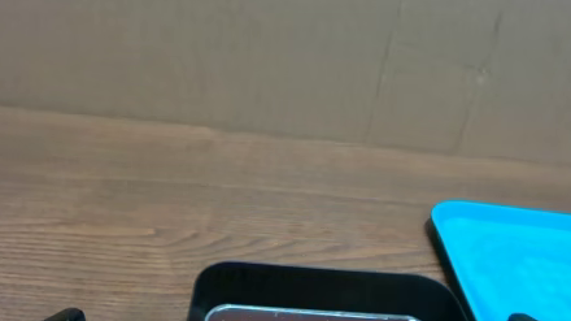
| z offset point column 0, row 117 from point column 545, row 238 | 0.097 meters |
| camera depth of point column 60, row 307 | 0.297 meters |
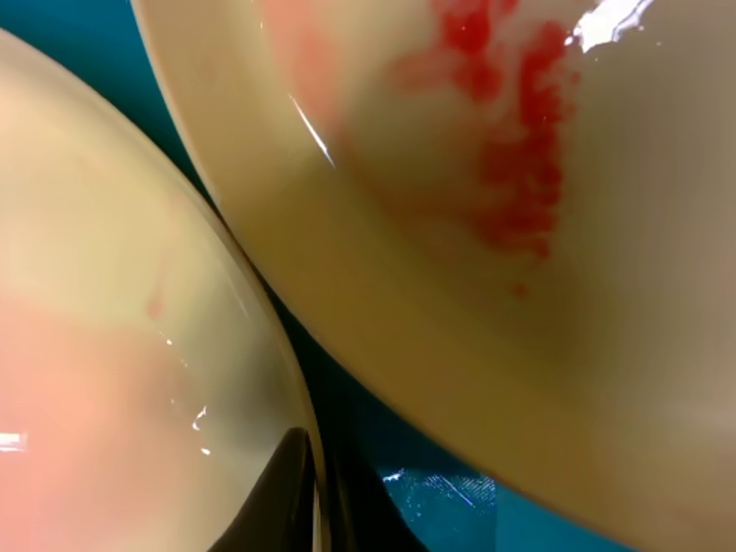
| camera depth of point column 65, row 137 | 0.093 meters |
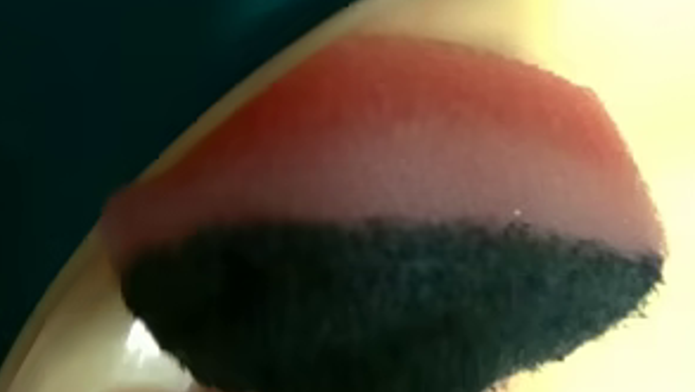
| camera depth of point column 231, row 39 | 0.089 meters |
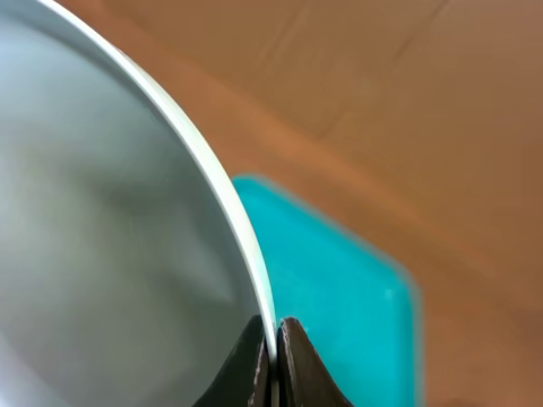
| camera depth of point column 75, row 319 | 0.127 meters |
